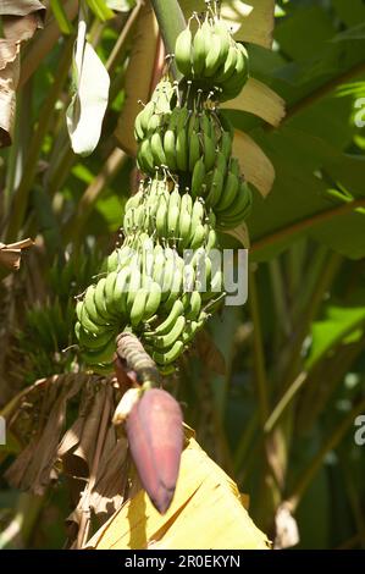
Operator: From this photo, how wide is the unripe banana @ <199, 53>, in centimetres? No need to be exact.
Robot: 3 centimeters
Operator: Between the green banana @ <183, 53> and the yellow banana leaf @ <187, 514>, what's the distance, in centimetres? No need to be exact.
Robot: 99 centimeters
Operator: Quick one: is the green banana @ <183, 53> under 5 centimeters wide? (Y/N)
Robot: Y
